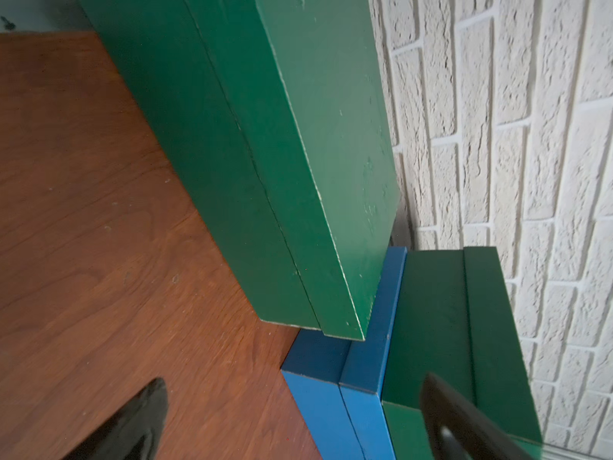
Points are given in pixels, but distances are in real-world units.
Distance of point (533,158) relative to point (102,71)?
Answer:
Roughly 0.567 meters
Which of point (449,345) and point (33,196) is at the front, depth-wise?
Answer:
Point (33,196)
does point (533,158) sit further than 1 meter away from the lens
Answer yes or no.
Answer:
No
Estimate the real-world distance between point (433,191) and point (449,345).
Answer:
Roughly 0.326 meters
